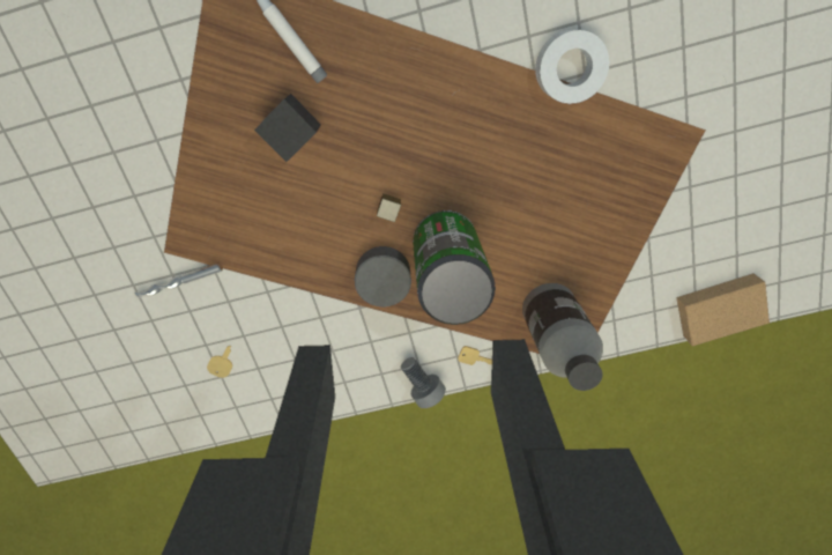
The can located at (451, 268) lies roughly 31.3 cm from the fingertips.
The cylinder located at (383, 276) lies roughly 41.7 cm from the fingertips.
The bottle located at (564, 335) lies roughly 39.7 cm from the fingertips.
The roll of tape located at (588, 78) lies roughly 43.2 cm from the fingertips.
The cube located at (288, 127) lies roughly 38.9 cm from the fingertips.
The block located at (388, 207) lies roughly 40.5 cm from the fingertips.
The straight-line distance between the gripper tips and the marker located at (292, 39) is 41.9 cm.
